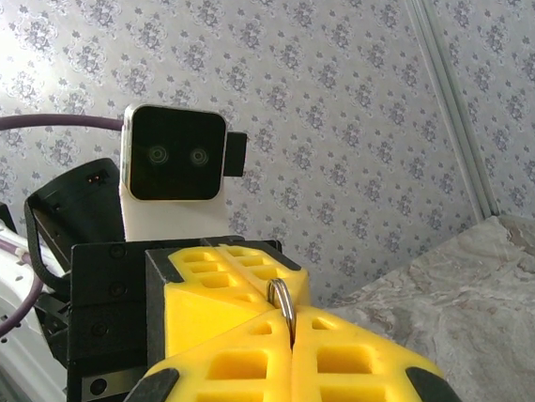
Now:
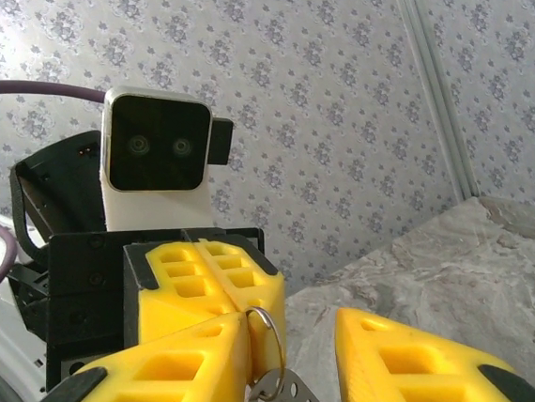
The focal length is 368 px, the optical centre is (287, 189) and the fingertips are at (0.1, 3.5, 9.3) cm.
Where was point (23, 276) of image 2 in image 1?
[49, 306]
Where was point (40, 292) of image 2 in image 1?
[64, 322]
